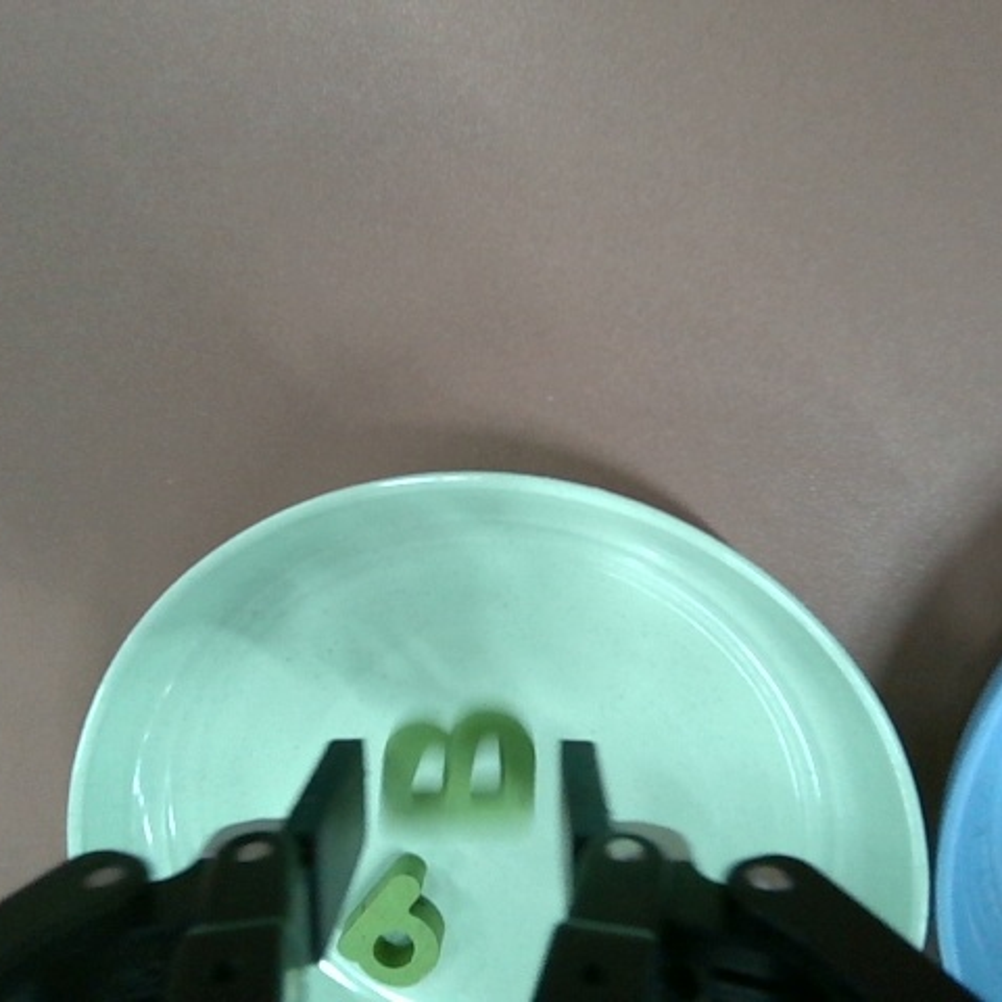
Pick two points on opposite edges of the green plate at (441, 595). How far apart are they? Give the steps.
Real span ≈ 17.9 cm
Edge pixels: (82, 736), (894, 736)
Apparent span = 894 − 82 = 812 px
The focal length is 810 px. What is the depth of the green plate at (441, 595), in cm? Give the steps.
Distance from the camera = focal length × real span ÷ apparent span = 810 × 17.9 ÷ 812 = 17.9 cm
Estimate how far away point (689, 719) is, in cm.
19.6
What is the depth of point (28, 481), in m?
0.204
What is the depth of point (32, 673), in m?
0.215
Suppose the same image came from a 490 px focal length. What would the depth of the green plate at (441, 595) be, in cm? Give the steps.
Distance from the camera = focal length × real span ÷ apparent span = 490 × 17.9 ÷ 812 = 10.8 cm
